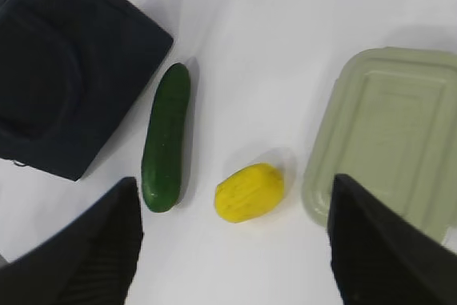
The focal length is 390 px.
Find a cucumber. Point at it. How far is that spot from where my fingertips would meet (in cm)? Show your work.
Where the fingertips would meet: pixel (232, 202), depth ~ 12.1 cm
Cucumber: pixel (166, 138), depth ~ 43.2 cm
Forward = object depth - fingertip depth = 43.2 - 12.1 = 31.1 cm
Right of the fingertips ~ -7.5 cm
Down from the fingertips ~ -0.4 cm
Straight-line distance = sqrt(forward**2 + right**2 + down**2) = sqrt(31.1**2 + (-7.5)**2 + (-0.4)**2) = 32.0 cm
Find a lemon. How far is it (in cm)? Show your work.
Pixel: (249, 192)
Opposite edges: (215, 204), (284, 181)
Span in the image = sqrt((284 - 215)**2 + (204 - 181)**2) = 73 px
True span ~ 6.6 cm
Distance from the camera = focal length * true span / span in the image = 390 * 6.6 / 73 = 35.3 cm
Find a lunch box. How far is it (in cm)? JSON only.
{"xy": [398, 134], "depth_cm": 26.6}
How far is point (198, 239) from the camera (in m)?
0.40
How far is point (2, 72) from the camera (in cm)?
38.8
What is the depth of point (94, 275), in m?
0.08
